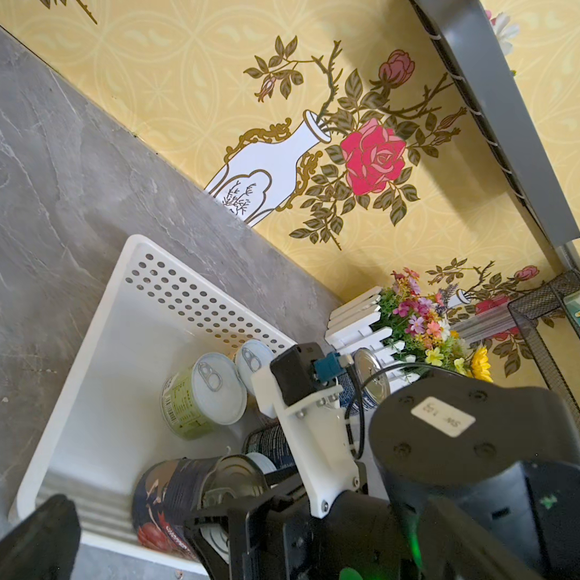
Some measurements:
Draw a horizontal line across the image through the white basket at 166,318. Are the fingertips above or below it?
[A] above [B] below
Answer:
B
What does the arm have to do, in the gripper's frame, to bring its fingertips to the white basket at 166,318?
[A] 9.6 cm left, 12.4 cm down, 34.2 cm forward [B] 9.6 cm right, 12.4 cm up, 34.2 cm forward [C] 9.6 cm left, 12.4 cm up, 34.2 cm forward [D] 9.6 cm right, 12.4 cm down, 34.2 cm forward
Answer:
A
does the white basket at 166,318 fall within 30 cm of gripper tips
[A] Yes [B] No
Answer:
B
